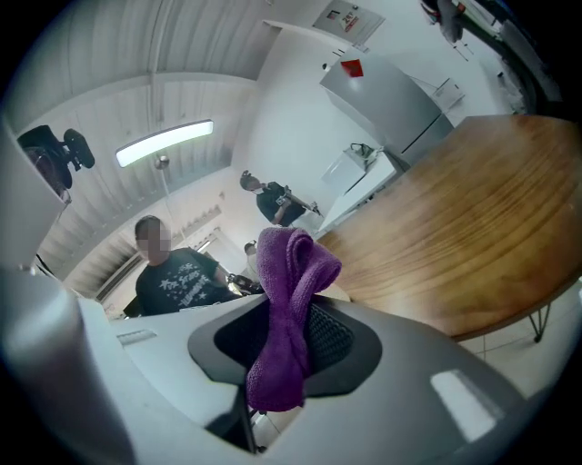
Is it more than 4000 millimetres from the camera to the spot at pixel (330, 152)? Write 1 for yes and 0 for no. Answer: 0
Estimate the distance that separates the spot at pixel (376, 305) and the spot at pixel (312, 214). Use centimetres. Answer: About 143.4 centimetres, straight-line.
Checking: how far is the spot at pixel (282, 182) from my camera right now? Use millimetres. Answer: Looks like 2229 millimetres.
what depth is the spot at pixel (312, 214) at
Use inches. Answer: Maybe 63.0 inches.
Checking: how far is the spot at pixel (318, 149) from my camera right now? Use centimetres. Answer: The spot at pixel (318, 149) sits about 163.9 centimetres away.
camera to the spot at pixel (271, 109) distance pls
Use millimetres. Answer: The depth is 1569 millimetres.
